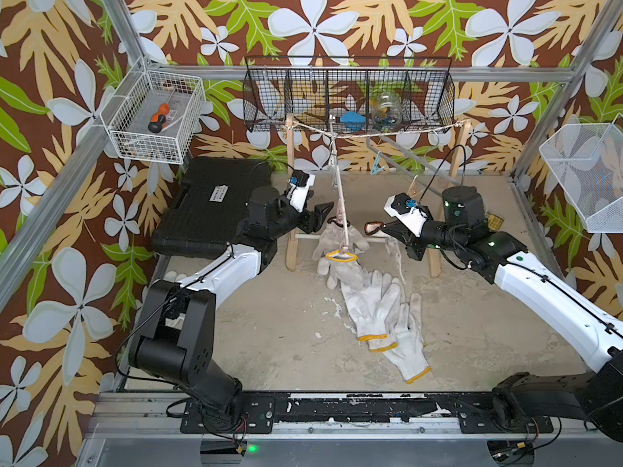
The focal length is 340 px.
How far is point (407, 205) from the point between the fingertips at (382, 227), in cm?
13.7
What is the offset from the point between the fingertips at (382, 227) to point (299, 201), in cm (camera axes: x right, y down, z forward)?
-18.7, -5.9, 0.7
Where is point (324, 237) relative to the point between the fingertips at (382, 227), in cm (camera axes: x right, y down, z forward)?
-13.7, 3.4, 14.3
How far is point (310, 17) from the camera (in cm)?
85.1
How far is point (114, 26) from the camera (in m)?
0.84
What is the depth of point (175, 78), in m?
0.93
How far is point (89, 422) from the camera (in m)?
0.75
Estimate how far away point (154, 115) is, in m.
0.82
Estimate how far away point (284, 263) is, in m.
0.99
